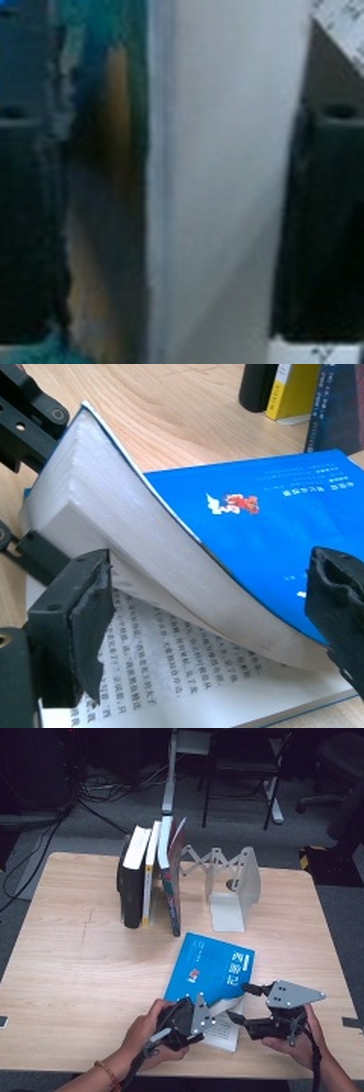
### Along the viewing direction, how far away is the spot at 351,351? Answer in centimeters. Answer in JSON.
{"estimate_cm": 13.6}

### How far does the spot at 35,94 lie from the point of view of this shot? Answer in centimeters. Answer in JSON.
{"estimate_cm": 8.1}

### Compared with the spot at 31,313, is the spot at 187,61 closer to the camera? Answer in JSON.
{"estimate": true}

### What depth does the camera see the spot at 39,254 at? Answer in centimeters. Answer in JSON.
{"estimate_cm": 8.1}

